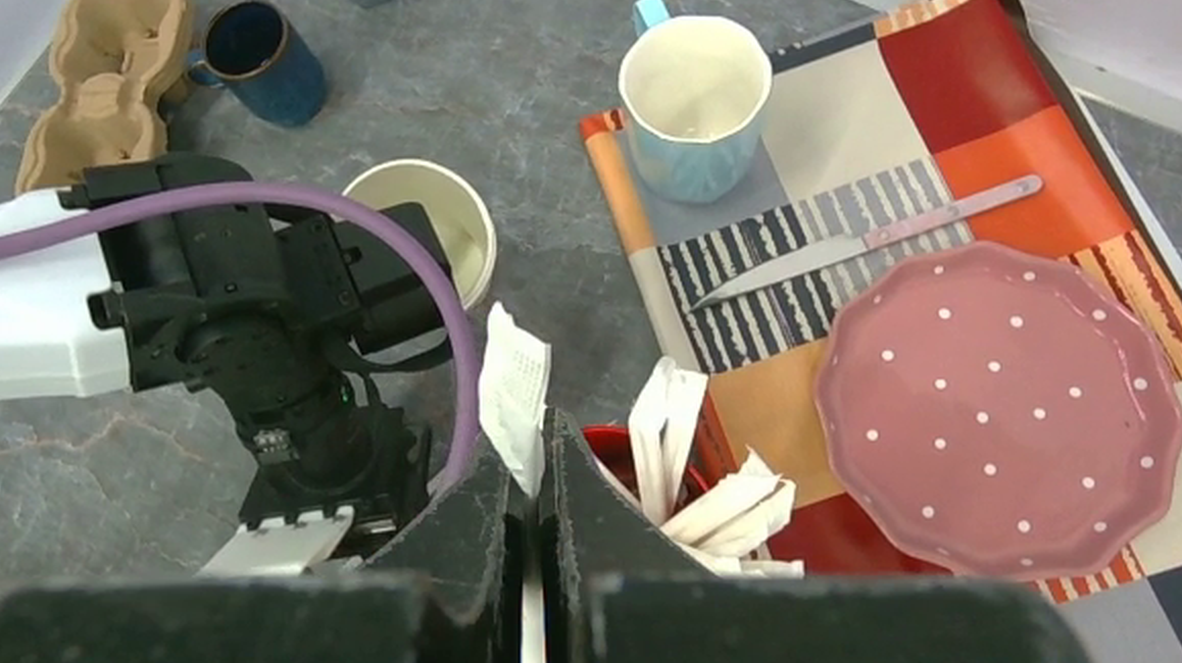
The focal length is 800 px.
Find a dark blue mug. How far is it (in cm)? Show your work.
Position in the image: (254, 54)
Edges: (242, 103), (287, 23)
Size in the image = √((287 − 242)² + (103 − 23)²) = 92 px
Real size ≈ 6.4 cm
Distance from the camera = focal length × real size ÷ size in the image = 800 × 6.4 ÷ 92 = 55.7 cm
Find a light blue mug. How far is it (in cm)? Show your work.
Position in the image: (695, 74)
Edges: (676, 201), (705, 18)
Size in the image = √((705 − 676)² + (201 − 18)²) = 185 px
Real size ≈ 11.2 cm
Distance from the camera = focal length × real size ÷ size in the image = 800 × 11.2 ÷ 185 = 48.4 cm
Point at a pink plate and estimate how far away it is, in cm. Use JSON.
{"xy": [1003, 411], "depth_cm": 46.5}
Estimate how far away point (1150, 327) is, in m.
0.464
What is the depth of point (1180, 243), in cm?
48.5
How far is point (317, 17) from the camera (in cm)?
64.0
